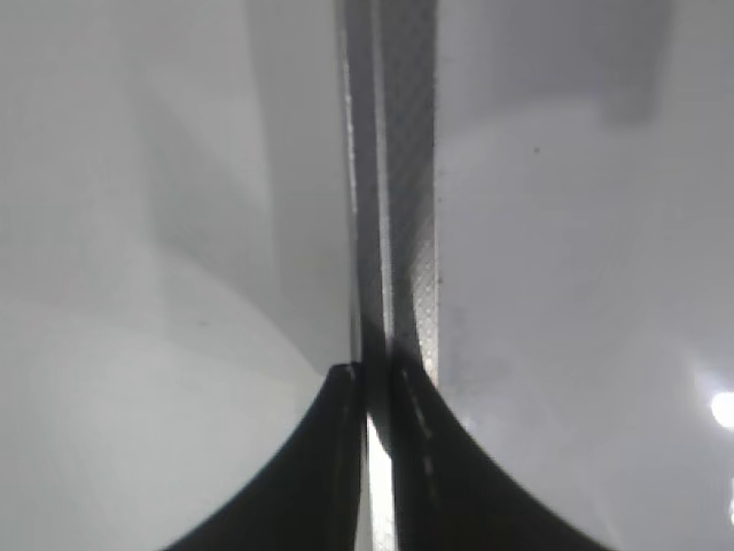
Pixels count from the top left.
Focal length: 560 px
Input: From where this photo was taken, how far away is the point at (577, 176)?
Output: Somewhere near 11.1 cm.
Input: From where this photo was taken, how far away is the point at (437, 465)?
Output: Somewhere near 8.0 cm.
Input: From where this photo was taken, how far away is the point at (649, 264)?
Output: Somewhere near 12.1 cm.
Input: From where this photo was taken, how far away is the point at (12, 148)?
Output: Somewhere near 10.2 cm.
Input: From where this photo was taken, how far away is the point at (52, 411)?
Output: Somewhere near 12.3 cm.
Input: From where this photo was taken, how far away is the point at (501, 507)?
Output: Somewhere near 6.9 cm.
